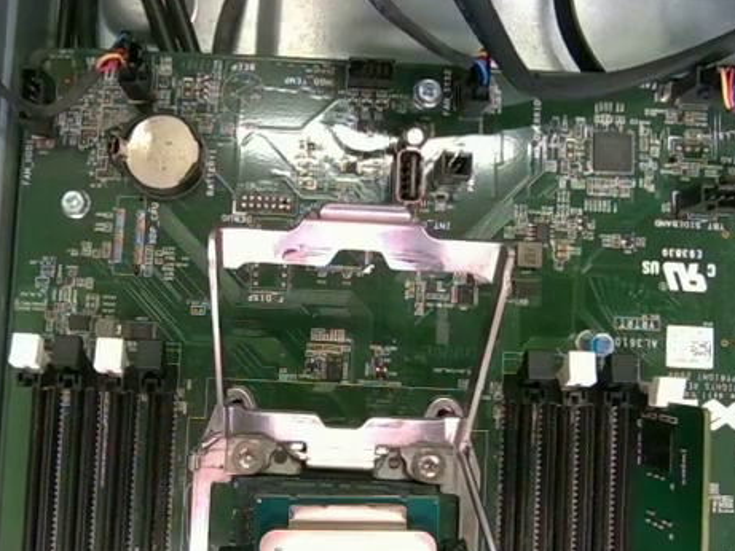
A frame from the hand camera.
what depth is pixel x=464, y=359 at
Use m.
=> Roughly 0.172 m from the viewpoint.
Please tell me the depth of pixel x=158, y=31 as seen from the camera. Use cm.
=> It's about 18.5 cm away.
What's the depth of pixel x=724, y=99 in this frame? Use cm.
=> The depth is 16.8 cm.
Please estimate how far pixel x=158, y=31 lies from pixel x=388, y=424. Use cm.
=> It's about 13.1 cm.
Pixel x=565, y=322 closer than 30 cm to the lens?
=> yes
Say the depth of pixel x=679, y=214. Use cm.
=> That's 18.2 cm.
